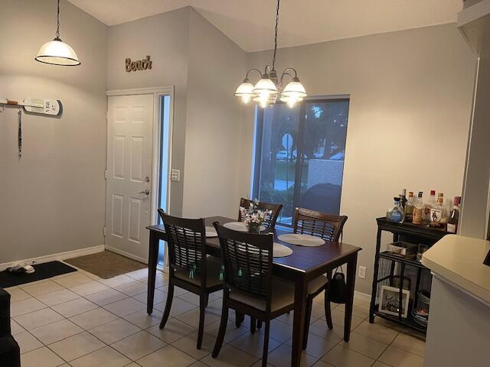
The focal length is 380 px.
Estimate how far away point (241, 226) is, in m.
3.201
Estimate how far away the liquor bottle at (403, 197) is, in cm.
322.1
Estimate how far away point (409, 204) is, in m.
3.219
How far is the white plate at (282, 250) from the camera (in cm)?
262.7
